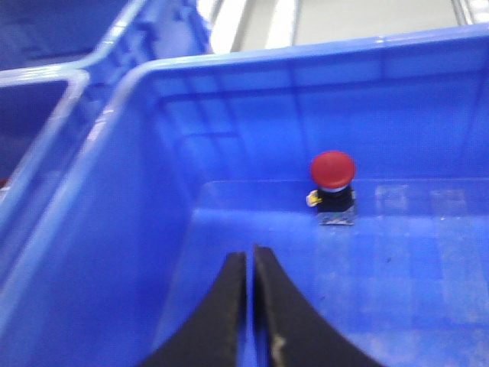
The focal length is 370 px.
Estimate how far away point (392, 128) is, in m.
0.32
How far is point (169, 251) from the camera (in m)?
0.36
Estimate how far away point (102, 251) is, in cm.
26.9
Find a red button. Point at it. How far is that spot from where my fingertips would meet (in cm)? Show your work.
Where the fingertips would meet: pixel (249, 277), depth: about 11.7 cm
Red button: pixel (333, 167), depth: about 30.9 cm
Ahead = object depth - fingertip depth = 30.9 - 11.7 = 19.2 cm
Right of the fingertips: about 7.0 cm
Down from the fingertips: about -3.8 cm
Straight-line distance = sqrt(ahead^2 + right^2 + down^2) = sqrt(19.2^2 + 7.0^2 + (-3.8)^2) = 20.8 cm
